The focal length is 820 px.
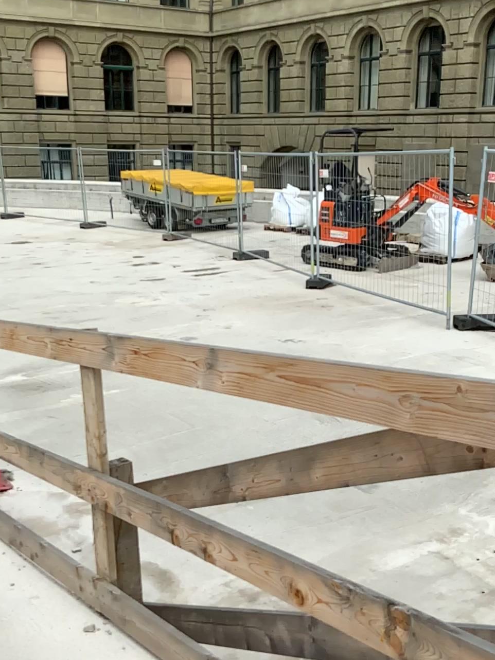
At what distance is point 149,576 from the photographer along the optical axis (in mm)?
4188

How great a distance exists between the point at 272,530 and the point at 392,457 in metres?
2.98

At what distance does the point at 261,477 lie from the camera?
91.7 inches

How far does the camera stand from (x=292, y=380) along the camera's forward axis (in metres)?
1.88

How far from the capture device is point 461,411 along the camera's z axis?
4.85 feet

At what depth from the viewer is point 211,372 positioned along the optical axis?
2.15 meters

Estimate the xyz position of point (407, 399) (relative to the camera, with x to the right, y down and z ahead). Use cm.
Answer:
(31, 14, 159)

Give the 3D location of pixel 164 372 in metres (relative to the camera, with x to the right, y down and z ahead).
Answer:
(-0.24, 0.12, 2.35)

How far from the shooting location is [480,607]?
12.7 ft

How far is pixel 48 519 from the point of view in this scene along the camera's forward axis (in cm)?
478

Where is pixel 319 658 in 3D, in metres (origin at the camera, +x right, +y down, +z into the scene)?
(0.31, 1.43, 3.48)

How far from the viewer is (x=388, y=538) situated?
14.8 feet

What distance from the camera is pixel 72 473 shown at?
3.02 meters
